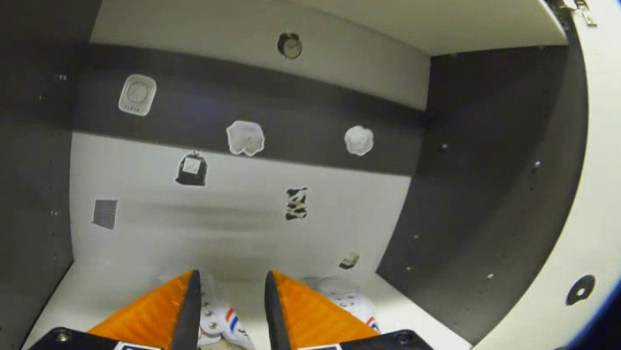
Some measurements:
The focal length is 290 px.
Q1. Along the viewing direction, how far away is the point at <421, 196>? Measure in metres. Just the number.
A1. 0.412

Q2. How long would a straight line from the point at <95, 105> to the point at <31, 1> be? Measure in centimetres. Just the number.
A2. 15.5

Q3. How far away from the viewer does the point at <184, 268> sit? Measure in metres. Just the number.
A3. 0.314

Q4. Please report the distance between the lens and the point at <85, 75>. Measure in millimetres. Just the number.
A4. 199

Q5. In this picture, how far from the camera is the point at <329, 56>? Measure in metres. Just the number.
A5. 0.317

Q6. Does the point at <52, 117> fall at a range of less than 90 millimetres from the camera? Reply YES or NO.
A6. NO.

